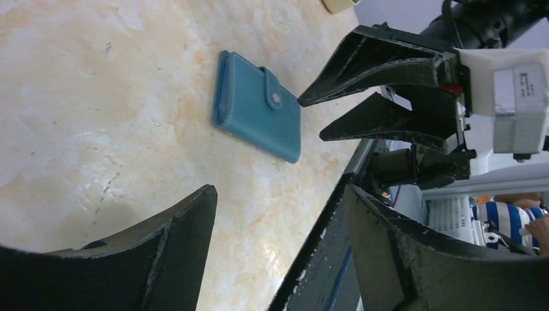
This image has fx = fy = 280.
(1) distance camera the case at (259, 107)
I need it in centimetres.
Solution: 24.9 cm
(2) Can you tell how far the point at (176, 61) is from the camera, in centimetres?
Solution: 20.8 cm
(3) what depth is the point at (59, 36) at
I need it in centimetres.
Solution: 14.9 cm
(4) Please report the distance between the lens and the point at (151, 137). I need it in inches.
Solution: 7.2 in
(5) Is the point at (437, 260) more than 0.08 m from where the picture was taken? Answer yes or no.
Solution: no
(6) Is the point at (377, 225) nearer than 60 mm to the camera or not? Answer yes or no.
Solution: no
